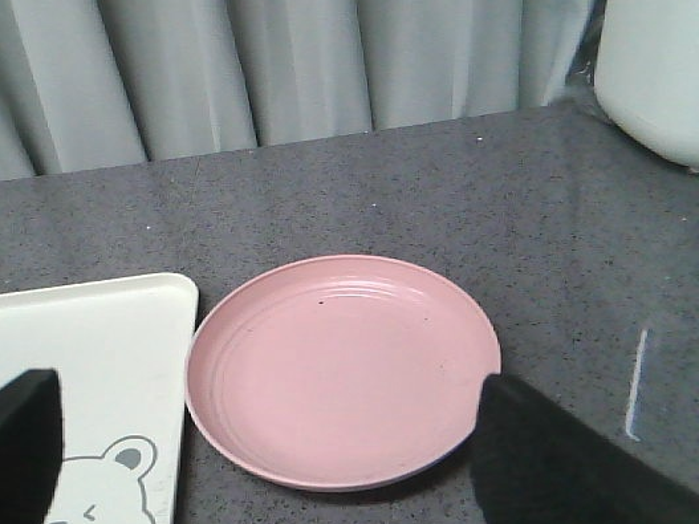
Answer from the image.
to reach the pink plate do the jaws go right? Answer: Yes
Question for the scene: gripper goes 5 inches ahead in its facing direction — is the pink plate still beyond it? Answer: Yes
